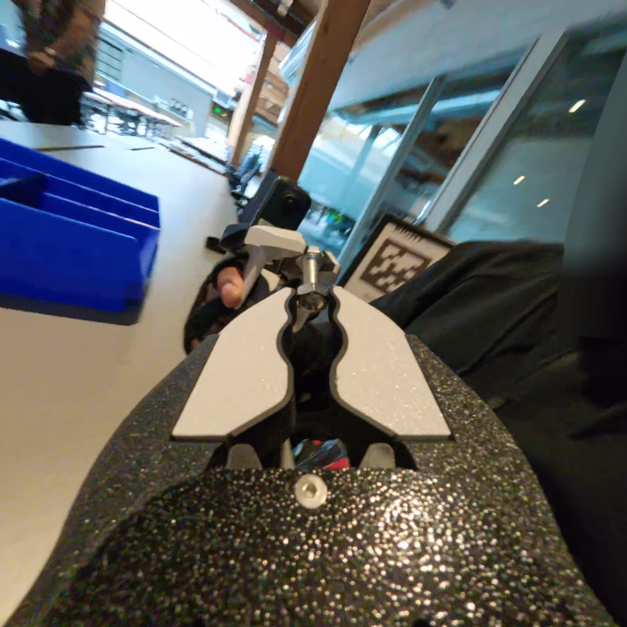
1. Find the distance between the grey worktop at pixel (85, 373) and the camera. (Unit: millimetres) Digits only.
235
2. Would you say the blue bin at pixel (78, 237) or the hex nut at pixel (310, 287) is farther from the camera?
blue bin
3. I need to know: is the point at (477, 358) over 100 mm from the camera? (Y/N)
Y
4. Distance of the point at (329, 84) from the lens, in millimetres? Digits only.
1366
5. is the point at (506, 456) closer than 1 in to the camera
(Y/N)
N
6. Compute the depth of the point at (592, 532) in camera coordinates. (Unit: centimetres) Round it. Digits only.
16
